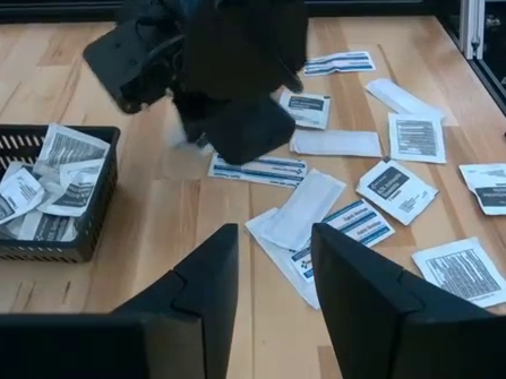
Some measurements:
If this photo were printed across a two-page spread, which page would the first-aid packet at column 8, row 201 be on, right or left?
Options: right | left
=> left
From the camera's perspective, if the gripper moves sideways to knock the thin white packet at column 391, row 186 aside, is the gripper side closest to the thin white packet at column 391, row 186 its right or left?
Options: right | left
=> right
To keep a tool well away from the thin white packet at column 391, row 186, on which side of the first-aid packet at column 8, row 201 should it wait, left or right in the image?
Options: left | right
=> left
